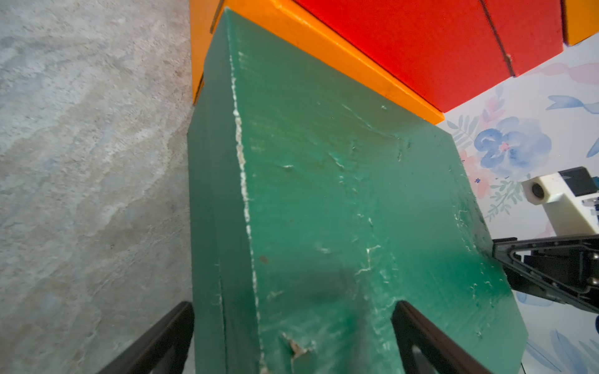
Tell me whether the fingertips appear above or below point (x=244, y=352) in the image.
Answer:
The fingertips appear above point (x=244, y=352) in the image.
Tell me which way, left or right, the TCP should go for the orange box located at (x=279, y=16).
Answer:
Left, no doubt.
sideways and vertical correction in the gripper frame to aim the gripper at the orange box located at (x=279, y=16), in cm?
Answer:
Move 1 cm left and 12 cm up.
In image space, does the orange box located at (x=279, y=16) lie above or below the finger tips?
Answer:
In the photo, the orange box located at (x=279, y=16) is above the finger tips.
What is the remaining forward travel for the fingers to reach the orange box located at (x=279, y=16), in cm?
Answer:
That'd be 12 cm.
